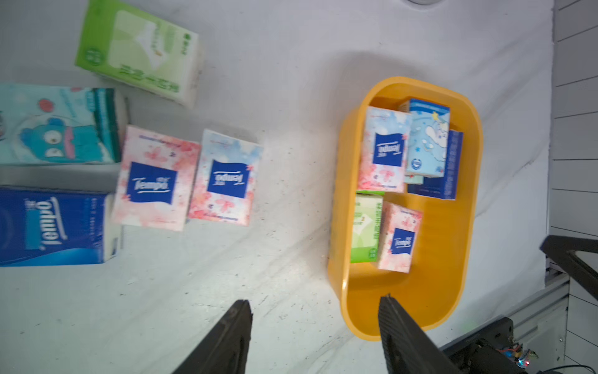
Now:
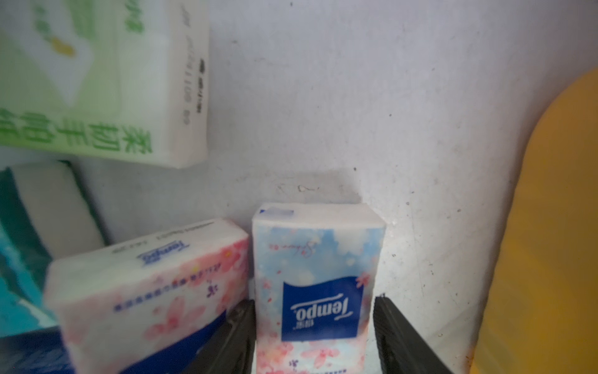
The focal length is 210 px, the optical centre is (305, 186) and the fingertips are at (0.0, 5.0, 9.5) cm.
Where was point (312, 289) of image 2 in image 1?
[226, 165]
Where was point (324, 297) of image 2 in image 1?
[231, 171]
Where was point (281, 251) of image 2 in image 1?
[214, 144]
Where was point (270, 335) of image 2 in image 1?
[201, 186]
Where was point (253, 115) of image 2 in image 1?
[217, 97]
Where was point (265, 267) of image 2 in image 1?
[206, 150]
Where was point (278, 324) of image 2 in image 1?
[206, 181]
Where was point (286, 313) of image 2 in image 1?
[211, 175]
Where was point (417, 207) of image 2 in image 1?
[294, 156]
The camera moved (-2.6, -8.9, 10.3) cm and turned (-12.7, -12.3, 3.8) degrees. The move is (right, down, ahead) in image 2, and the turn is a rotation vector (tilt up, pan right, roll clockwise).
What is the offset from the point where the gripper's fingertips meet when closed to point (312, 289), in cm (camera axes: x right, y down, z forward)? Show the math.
In image 1: (226, 165)
Lens distortion: small
With the camera's turn undone = (226, 165) rotated by (12.7, 12.3, -3.8) degrees = (269, 122)
Shift in y = 122 - 289 = -167 px
Pixels from centre = 122 - 186 = -64 px
Depth = (focal length * move down - pixels from centre * move ahead) / shift = (210 * (-8.9) - (-64) * 10.3) / (-167) = (-1869 - (-659.2)) / (-167) = -1209.8 / (-167) = 7.2 cm
Right of the camera ~ 0.2 cm
Down from the camera ~ 3.3 cm
Offset = (right, down, depth) - fingertips = (0.2, 3.3, 7.2) - (0.0, 5.0, 9.5) = (0.2, -1.7, -2.3) cm
Would the fingertips close on that exact spot? no
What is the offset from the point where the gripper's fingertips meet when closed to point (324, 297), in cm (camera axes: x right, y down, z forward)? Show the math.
In image 1: (231, 171)
Lens distortion: small
With the camera's turn undone = (231, 171) rotated by (12.7, 12.3, -3.8) degrees = (275, 128)
Shift in y = 128 - 297 = -169 px
Pixels from centre = 128 - 186 = -58 px
Depth = (focal length * move down - pixels from centre * move ahead) / shift = (210 * (-8.9) - (-58) * 10.3) / (-169) = (-1869 - (-597.4)) / (-169) = -1271.6 / (-169) = 7.5 cm
Right of the camera ~ 0.6 cm
Down from the camera ~ 3.7 cm
Offset = (right, down, depth) - fingertips = (0.6, 3.7, 7.5) - (0.0, 5.0, 9.5) = (0.6, -1.3, -2.0) cm
Would the fingertips close on that exact spot? no
